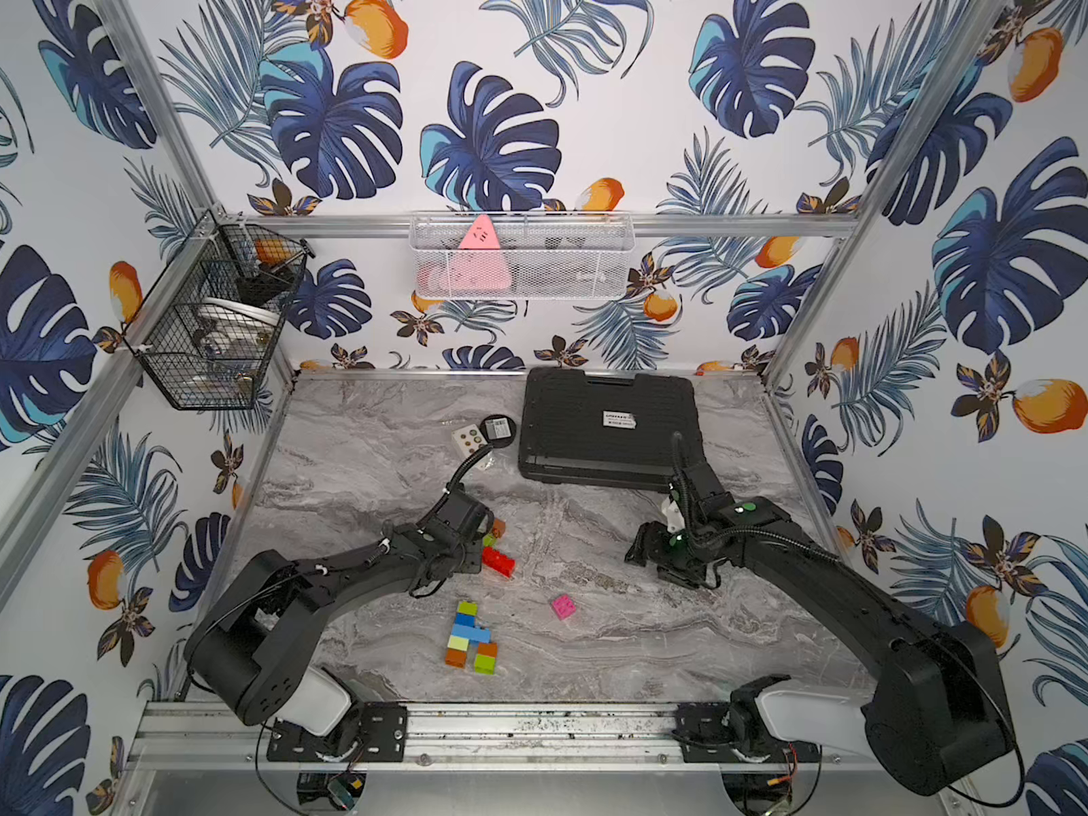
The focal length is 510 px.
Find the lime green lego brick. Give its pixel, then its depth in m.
(484, 665), 0.808 m
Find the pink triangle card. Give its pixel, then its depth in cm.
(477, 265), 92.5 cm
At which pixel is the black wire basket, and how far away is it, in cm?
(205, 335), 84.8 cm
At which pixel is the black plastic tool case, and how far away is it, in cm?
(571, 427), 105.2 cm
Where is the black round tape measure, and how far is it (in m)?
(498, 430), 1.113 m
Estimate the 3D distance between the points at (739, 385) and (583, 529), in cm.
56.4
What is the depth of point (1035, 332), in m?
0.642
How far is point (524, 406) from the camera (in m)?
1.119
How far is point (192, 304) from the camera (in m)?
0.833
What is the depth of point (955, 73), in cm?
75.1
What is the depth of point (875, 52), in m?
0.755
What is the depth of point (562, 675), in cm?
81.9
